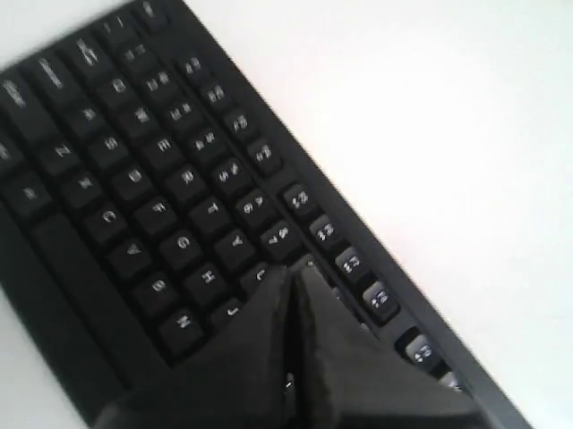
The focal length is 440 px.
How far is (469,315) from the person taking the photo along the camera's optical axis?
223 millimetres

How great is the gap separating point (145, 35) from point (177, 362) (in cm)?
15.6

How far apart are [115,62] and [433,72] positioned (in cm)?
17.8

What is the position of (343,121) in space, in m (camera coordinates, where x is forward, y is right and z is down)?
(0.247, 0.032, -0.042)

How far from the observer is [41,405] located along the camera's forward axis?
0.186 m

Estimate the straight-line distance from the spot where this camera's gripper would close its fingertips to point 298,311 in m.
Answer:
0.027

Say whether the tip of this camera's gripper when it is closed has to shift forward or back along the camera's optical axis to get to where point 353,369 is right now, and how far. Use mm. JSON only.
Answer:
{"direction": "back", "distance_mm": 54}

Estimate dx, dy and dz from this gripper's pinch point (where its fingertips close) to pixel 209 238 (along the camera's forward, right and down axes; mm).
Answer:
(76, -36, -15)

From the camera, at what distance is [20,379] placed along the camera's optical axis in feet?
0.617

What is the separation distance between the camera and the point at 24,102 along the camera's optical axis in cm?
20.4

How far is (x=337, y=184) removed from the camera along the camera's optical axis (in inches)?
9.26

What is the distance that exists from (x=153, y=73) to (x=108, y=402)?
0.481 ft

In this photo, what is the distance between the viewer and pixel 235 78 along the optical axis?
22.0 cm

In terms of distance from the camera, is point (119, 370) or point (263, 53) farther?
point (263, 53)

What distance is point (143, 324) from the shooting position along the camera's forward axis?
0.184 meters

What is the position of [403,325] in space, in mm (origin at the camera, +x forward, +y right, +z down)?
(195, 52, 57)

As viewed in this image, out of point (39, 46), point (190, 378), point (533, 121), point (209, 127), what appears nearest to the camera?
point (190, 378)

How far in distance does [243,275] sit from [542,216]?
0.170 metres

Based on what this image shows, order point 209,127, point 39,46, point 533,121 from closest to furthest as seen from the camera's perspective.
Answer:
1. point 209,127
2. point 39,46
3. point 533,121

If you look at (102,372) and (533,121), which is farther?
(533,121)

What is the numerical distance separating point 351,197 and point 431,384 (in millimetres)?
174

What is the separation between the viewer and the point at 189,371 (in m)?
0.065

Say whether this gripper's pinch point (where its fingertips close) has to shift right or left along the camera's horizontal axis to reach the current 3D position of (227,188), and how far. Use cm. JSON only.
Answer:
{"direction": "left", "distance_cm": 2.8}

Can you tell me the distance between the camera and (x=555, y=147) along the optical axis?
0.261m

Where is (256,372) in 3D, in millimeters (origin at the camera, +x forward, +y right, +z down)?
(65, -4, 26)

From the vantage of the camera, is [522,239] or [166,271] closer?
[166,271]

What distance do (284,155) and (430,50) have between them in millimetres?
126
